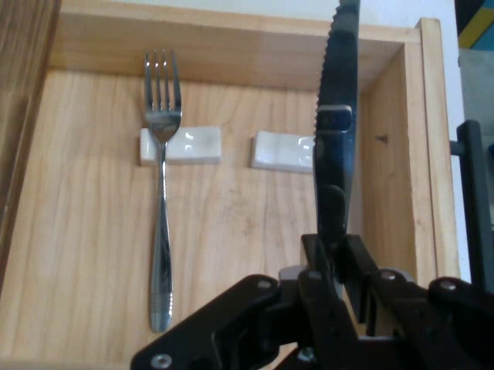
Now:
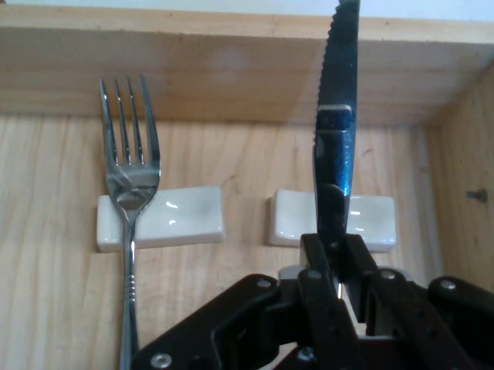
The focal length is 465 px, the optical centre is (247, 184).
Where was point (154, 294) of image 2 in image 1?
[176, 194]
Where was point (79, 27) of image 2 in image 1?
[137, 18]
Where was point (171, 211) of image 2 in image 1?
[188, 141]
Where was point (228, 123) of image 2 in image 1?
[226, 84]
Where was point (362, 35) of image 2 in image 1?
[315, 33]
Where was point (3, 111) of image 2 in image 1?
[71, 68]
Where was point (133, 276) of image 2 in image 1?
[163, 181]
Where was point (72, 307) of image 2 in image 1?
[123, 199]
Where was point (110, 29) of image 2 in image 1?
[157, 20]
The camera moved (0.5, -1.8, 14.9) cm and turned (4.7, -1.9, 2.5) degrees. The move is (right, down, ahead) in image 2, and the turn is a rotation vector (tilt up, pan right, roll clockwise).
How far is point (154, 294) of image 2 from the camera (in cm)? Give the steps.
Same point in image 1: (176, 194)
Lens distortion: small
Without the rotation = (176, 194) rotated by (-4.7, 1.9, -2.5) degrees = (193, 235)
Shift in y = 235 - 294 = -59 px
Pixels from centre = 235 - 184 = 51 px
Depth = (focal length * move down - pixels from centre * move ahead) / shift = (465 * (-1.8) - 51 * 14.9) / (-59) = (-837 - 759.9) / (-59) = -1596.9 / (-59) = 27.1 cm
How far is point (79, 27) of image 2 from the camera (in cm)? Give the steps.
Same point in image 1: (137, 18)
Lens distortion: small
Without the rotation = (137, 18) rotated by (-4.7, 1.9, -2.5) degrees = (150, 65)
Shift in x = 150 - 79 = 71 px
Pixels from centre = 150 - 247 = -97 px
Depth = (focal length * move right - pixels from centre * move ahead) / shift = (465 * 0.5 - (-97) * 14.9) / 71 = (232.5 - (-1445.3)) / 71 = 1677.8 / 71 = 23.6 cm
